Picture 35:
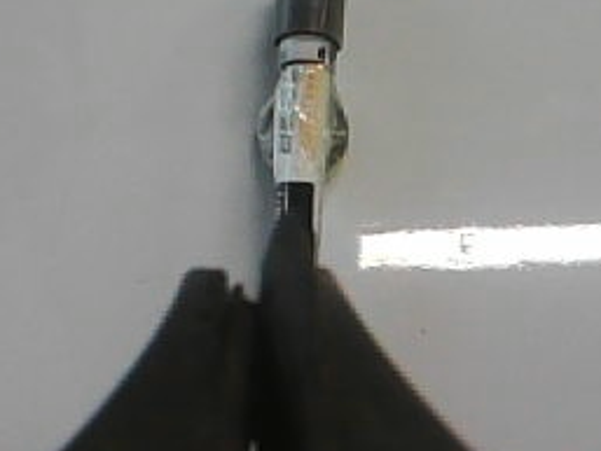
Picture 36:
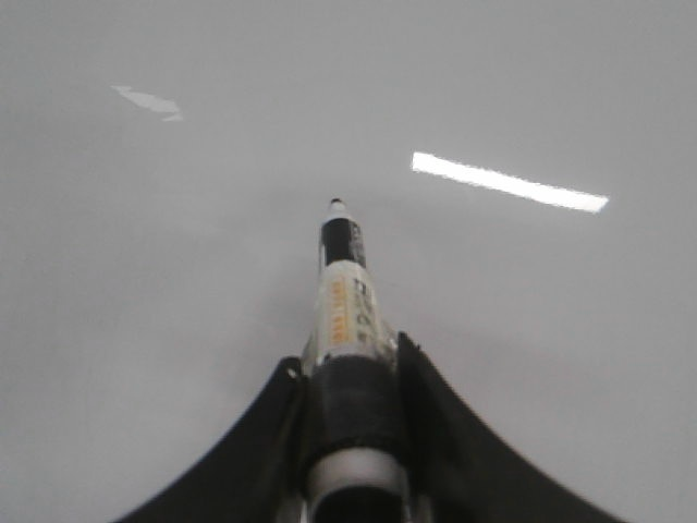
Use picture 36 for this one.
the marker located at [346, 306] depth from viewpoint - 0.127 m
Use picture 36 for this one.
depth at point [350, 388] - 0.098 m
